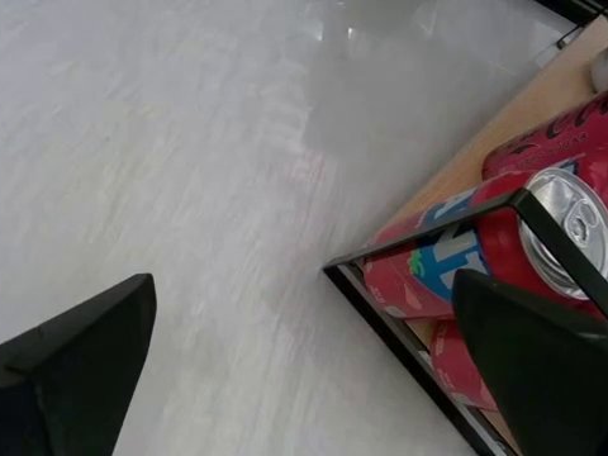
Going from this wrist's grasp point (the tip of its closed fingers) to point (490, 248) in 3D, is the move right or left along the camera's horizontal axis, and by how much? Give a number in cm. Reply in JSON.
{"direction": "right", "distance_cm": 7.8}

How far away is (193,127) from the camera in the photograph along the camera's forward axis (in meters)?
0.300

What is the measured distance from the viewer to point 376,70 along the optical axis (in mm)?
379

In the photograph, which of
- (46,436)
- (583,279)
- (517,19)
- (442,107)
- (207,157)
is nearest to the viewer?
(46,436)

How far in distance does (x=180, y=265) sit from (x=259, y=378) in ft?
0.306

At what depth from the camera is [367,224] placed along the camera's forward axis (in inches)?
13.20

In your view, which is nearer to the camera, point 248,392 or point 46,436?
point 46,436

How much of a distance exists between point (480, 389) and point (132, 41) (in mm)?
333

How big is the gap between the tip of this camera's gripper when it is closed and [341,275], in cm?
19.9

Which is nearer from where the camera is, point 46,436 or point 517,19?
point 46,436

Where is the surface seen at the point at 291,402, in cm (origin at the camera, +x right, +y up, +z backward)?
(-0.9, -11.9, -27.9)

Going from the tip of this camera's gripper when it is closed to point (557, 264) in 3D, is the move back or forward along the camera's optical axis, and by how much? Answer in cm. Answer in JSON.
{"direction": "forward", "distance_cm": 5.6}

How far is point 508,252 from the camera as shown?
0.569ft

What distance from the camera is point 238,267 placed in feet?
0.943

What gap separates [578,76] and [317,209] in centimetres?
27.9

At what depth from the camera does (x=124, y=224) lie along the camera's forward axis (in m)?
0.266

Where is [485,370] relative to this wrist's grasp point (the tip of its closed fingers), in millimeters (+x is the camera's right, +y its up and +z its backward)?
(43, -15, 10)

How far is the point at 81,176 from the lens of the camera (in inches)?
10.33

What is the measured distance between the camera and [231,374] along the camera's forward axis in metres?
0.269

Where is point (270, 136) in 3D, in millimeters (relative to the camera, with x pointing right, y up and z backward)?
(-27, 73, -323)

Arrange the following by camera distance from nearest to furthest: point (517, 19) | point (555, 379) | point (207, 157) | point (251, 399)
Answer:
point (555, 379)
point (251, 399)
point (207, 157)
point (517, 19)

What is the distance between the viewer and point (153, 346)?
25.5cm

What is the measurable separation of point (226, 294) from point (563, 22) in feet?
1.653

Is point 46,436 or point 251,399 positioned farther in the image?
point 251,399

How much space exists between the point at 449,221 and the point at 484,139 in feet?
0.560

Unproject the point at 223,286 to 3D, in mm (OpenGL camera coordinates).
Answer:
(-56, -41, -280)

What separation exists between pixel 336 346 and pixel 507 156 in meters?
0.182
